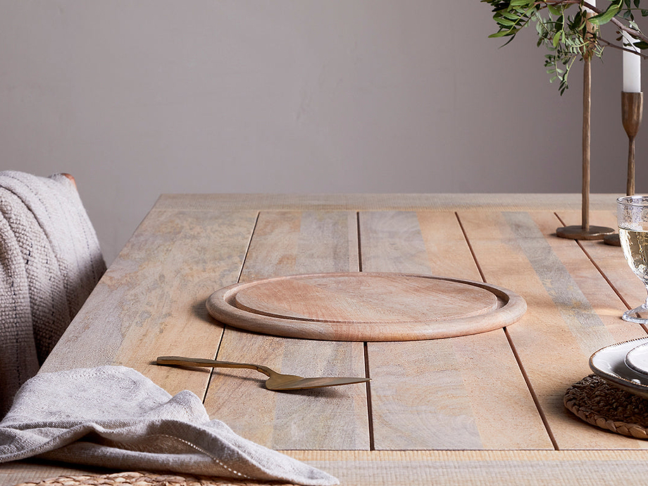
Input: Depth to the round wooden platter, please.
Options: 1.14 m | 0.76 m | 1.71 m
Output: 1.71 m
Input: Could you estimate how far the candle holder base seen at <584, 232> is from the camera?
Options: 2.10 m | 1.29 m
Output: 2.10 m
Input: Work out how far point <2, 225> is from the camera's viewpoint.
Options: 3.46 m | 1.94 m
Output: 1.94 m
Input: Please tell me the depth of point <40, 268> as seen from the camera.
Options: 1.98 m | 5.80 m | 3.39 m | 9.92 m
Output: 1.98 m
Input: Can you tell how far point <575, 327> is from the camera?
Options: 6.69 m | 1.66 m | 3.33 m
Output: 1.66 m
